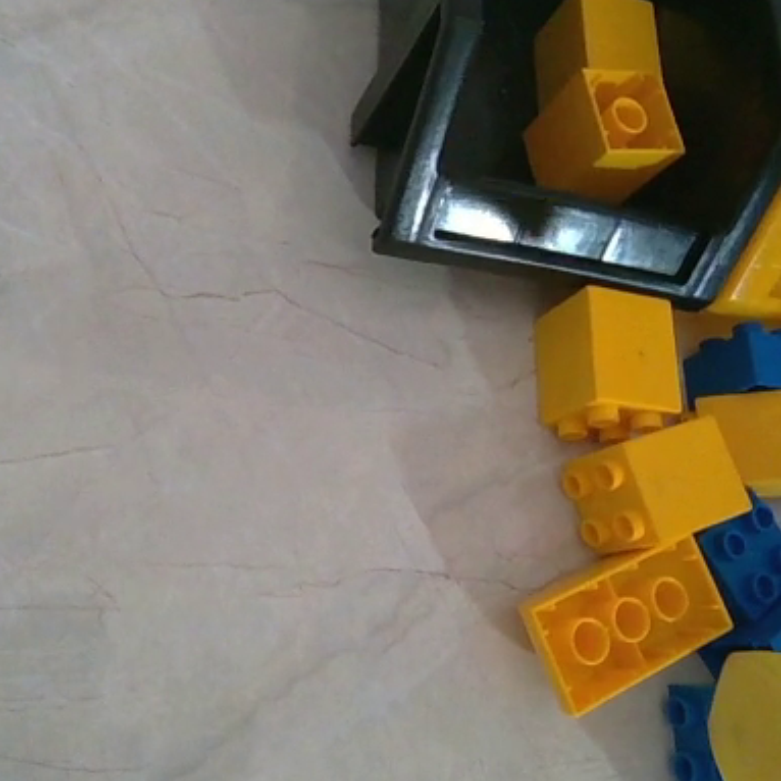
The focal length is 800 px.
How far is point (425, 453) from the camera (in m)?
0.253
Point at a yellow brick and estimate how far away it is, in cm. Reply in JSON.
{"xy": [622, 618], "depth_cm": 23.9}
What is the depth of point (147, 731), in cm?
20.7
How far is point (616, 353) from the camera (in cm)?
24.7
